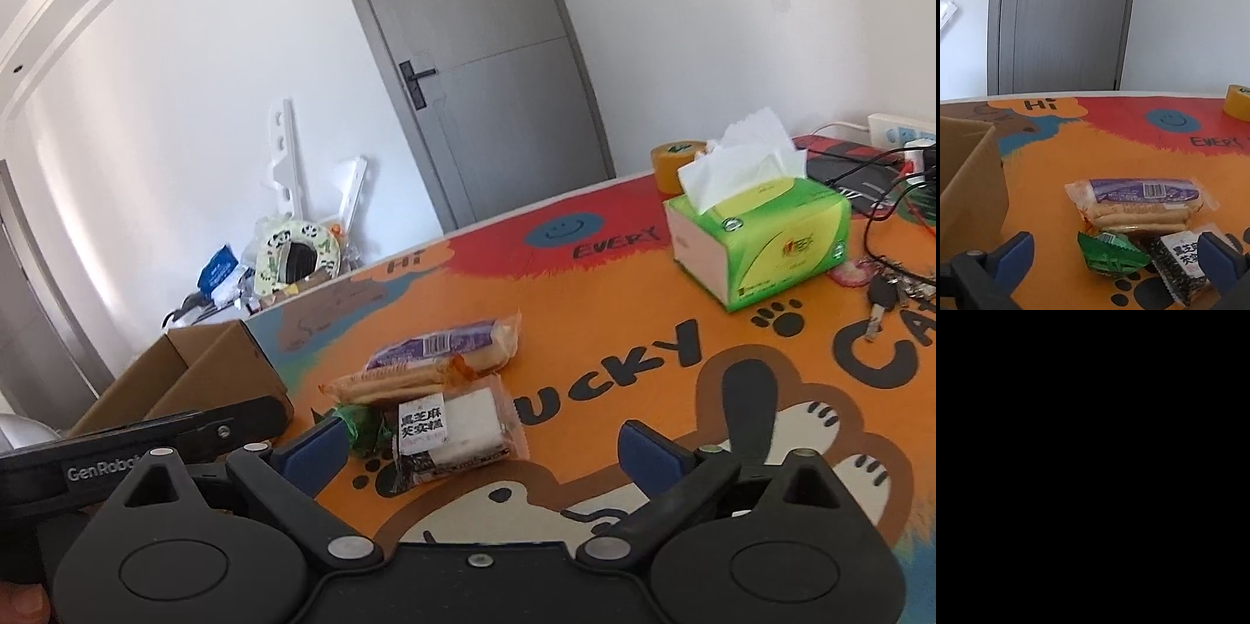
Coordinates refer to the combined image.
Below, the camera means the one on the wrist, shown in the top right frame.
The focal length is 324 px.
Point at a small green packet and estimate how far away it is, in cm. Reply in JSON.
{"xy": [1111, 253], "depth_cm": 21.8}
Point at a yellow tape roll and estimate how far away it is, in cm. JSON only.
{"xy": [1242, 103], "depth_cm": 57.1}
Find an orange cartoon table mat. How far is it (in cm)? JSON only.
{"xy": [1050, 183], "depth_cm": 33.8}
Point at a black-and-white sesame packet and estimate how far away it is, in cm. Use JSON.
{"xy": [1178, 267], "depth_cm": 22.3}
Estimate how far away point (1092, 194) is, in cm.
28.9
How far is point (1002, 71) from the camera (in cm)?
179.3
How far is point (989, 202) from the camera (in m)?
0.208
